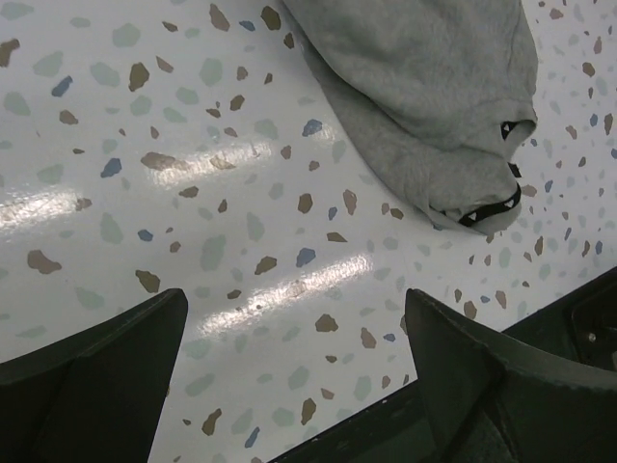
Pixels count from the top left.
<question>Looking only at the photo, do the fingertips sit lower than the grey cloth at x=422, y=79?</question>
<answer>yes</answer>
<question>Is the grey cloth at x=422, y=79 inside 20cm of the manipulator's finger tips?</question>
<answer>no</answer>
